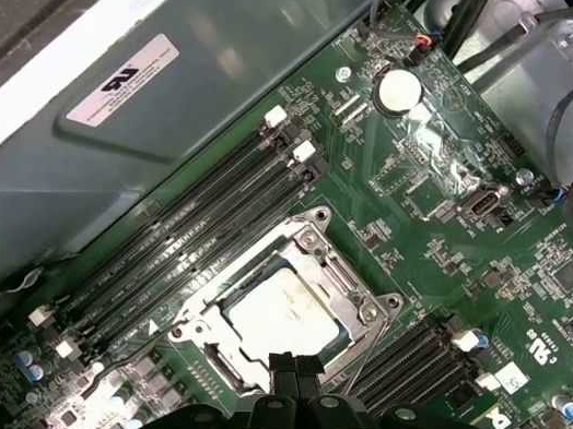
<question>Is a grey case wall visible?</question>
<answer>yes</answer>
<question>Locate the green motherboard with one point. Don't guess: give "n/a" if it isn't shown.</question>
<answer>(433, 233)</answer>
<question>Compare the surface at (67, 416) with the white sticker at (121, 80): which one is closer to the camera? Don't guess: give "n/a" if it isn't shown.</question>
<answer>white sticker at (121, 80)</answer>
